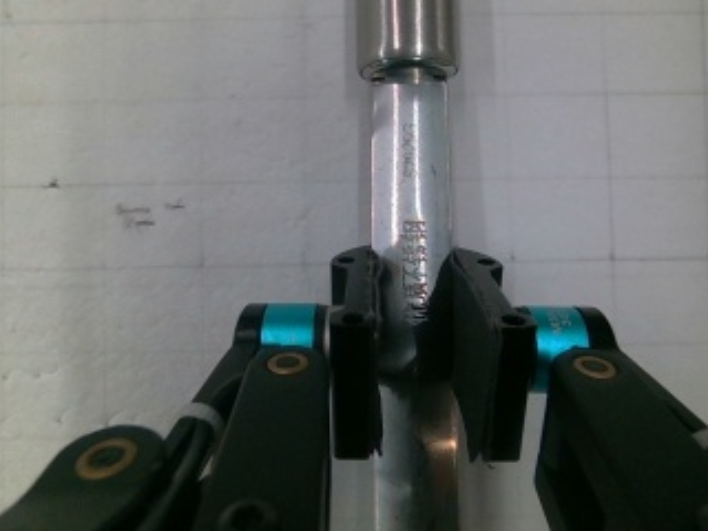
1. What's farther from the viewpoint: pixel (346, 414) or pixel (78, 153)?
pixel (78, 153)
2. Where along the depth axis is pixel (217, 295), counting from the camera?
0.114 metres
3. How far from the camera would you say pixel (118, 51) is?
0.116 metres
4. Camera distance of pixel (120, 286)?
0.114 metres
